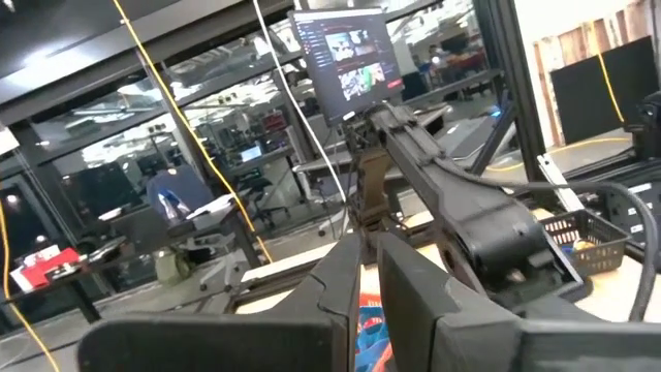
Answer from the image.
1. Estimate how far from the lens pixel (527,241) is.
That's 24.1 centimetres.
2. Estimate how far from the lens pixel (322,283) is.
That's 7.0 centimetres.
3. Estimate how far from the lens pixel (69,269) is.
That's 175.8 centimetres.
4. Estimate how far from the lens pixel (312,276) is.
That's 7.4 centimetres.
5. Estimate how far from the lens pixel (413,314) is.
That's 7.0 centimetres.
